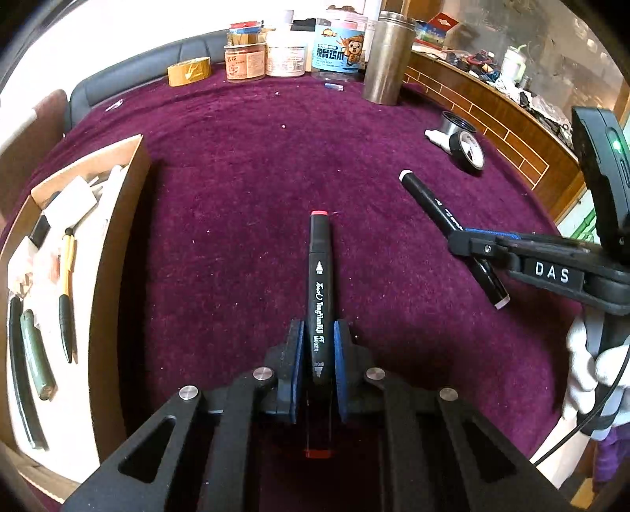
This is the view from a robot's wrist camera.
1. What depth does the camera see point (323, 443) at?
Close to 9.8 centimeters.
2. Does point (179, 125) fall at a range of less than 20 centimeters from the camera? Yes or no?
no
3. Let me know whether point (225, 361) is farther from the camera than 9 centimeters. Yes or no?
yes
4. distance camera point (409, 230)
I'd estimate 18.0 centimeters.
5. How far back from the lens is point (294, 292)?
Somewhere near 14.2 centimeters.
